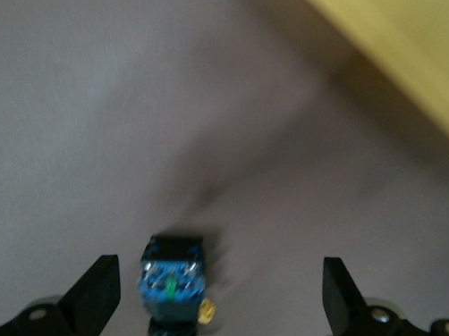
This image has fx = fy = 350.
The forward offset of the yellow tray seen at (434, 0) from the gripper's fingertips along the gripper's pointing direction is 3.9 centimetres.
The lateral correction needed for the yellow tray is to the right.
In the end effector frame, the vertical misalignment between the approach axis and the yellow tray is 13.3 centimetres up.
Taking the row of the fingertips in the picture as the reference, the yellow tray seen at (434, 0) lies above it.
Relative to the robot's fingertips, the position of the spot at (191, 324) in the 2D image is lower.
